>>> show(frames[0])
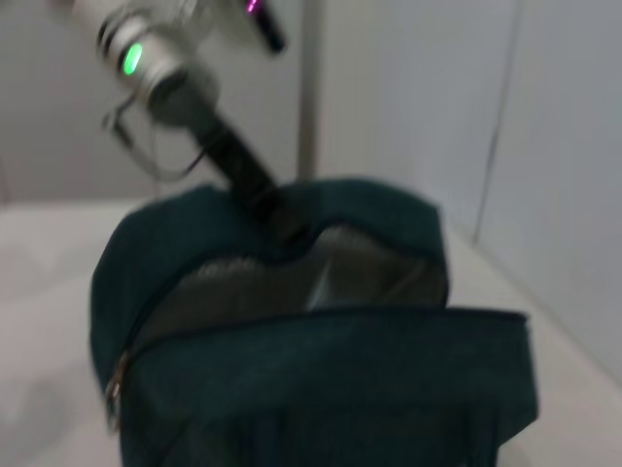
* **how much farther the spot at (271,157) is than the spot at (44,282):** 0.9 m
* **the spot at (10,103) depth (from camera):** 1.3 m
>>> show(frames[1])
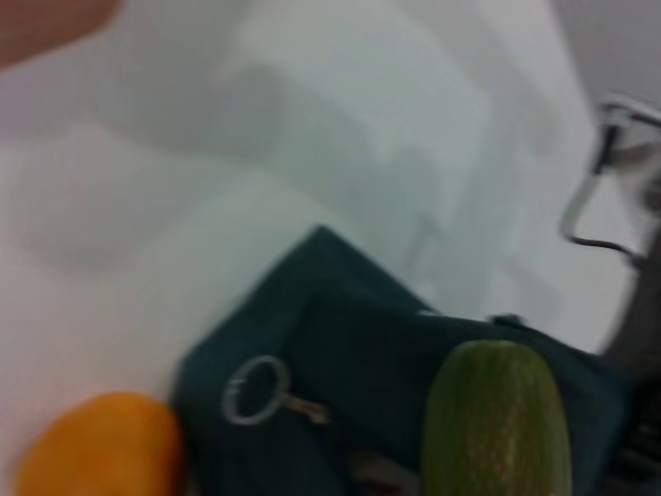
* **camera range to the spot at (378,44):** 0.5 m
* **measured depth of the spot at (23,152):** 0.3 m
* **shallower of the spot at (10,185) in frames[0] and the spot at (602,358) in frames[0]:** the spot at (602,358) in frames[0]
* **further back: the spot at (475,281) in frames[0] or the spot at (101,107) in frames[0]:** the spot at (101,107) in frames[0]
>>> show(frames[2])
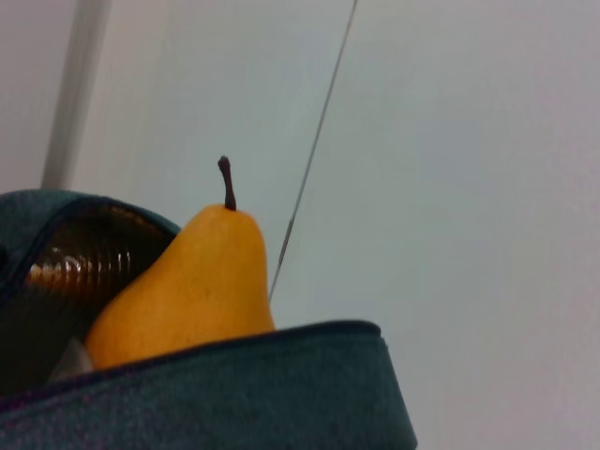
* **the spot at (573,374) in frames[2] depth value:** 0.3 m
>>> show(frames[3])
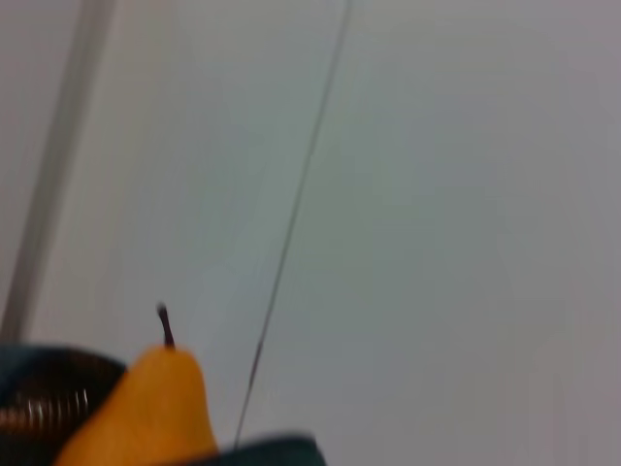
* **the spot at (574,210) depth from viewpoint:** 0.3 m
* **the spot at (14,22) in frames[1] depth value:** 0.3 m
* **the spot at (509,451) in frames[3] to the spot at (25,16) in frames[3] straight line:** 0.9 m
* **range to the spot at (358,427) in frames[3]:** 0.4 m
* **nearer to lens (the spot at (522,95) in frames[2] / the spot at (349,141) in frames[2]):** the spot at (522,95) in frames[2]
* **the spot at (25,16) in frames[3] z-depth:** 0.9 m
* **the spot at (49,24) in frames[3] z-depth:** 0.9 m
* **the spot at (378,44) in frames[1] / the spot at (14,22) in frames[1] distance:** 0.3 m
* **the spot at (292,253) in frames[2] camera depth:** 0.5 m
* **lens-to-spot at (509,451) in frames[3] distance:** 0.3 m
